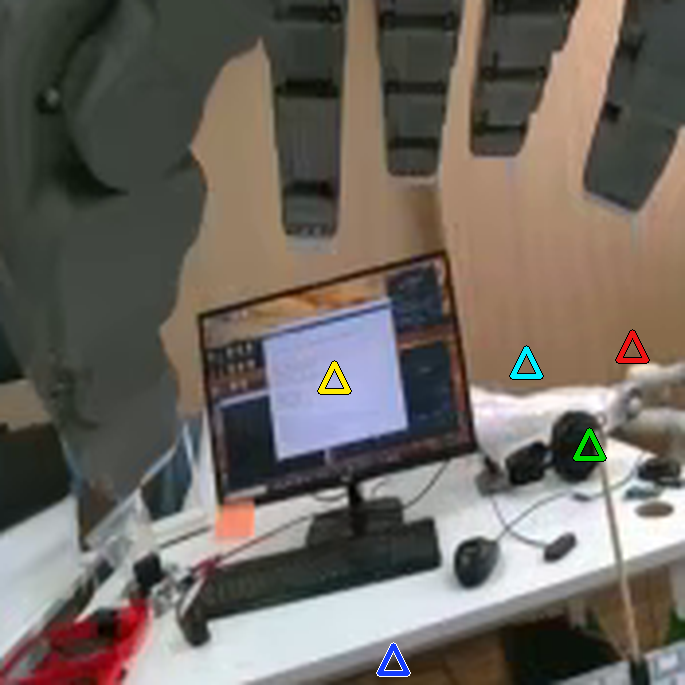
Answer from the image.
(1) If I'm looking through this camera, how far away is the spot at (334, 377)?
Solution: 1103 mm
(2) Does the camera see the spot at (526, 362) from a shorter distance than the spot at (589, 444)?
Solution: no
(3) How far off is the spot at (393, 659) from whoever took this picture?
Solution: 746 mm
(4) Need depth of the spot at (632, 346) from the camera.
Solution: 2674 mm
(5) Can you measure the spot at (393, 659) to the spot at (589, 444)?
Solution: 532 mm
